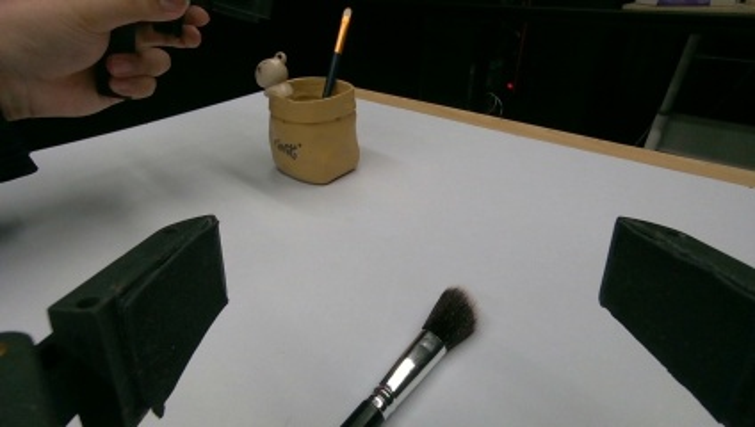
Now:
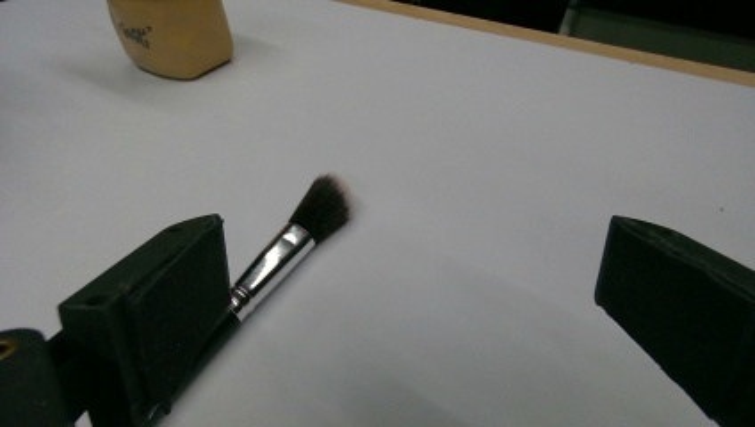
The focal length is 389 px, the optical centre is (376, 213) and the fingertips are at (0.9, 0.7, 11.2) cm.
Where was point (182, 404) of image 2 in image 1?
out of view
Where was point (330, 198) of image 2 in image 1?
[460, 309]
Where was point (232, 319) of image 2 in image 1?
[378, 416]
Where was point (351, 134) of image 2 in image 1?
[469, 246]
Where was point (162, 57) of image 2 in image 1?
[304, 166]
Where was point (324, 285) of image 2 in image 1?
[456, 394]
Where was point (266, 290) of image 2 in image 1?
[406, 393]
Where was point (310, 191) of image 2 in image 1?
[441, 300]
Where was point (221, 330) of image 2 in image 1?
[368, 425]
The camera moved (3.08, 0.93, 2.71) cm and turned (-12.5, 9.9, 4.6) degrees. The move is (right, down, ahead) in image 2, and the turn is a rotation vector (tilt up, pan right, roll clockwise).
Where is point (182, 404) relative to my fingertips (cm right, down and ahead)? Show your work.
In image 1: out of view, so can't triangulate
Estimated depth ≈ 12.9 cm
Right of the camera ≈ -6.5 cm
Down from the camera ≈ 6.5 cm
From the fingertips = (right, down, depth) − fingertips = (-6.5, 6.5, 12.9) − (0.9, 0.7, 11.2) = (-7.4, 5.8, 1.7) cm
If I closed now, would that point be between the fingertips? no
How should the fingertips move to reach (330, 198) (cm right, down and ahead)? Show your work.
In image 1: (460, 309)
Lens distortion: small
With the camera's turn undone = (460, 309) rotated by (12.5, -9.9, -4.6) degrees = (394, 217)
Parallax in x = 394 − 330 = 64 px
Pixels from centre = 394 − 376 = 18 px
Depth = (focal length × move right − pixels from centre × move ahead) ÷ parallax = (389 × 3.08 − 18 × 2.71) ÷ 64 = (1198.12 − 48.78) ÷ 64 = 1149.34 ÷ 64 = 18.0 cm
Right of the camera = (x − centre x) × depth ÷ focal length = (330 − 376) × 18.0 ÷ 389 = -2.1 cm
Down from the camera = (y − centre y) × depth ÷ focal length = (198 − 213) × 18.0 ÷ 389 = -0.7 cm
From the fingertips = (right, down, depth) − fingertips = (-2.1, -0.7, 18.0) − (0.9, 0.7, 11.2) = (-3.0, -1.4, 6.8) cm
If I closed now, would that point be between the fingertips? no
